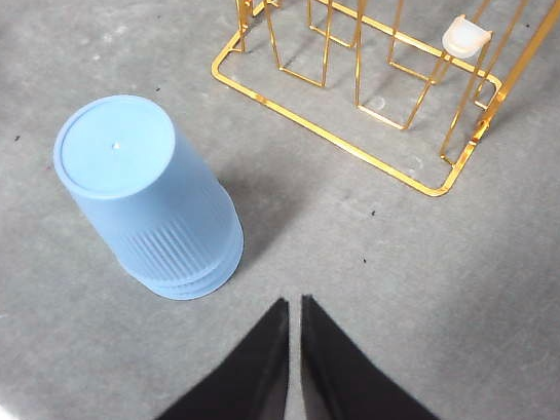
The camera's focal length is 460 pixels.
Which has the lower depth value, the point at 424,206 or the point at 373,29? the point at 424,206
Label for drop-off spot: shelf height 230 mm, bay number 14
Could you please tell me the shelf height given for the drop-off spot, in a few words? 230 mm
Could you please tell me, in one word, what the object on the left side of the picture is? Cup
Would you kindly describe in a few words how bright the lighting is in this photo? Fairly bright, with soft shadows
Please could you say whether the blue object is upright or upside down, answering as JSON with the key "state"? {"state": "upside down"}
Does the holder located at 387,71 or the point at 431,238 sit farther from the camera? the holder located at 387,71
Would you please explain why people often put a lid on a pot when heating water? A lid keeps the heat in, so the water boils sooner.
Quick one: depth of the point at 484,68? 405 millimeters
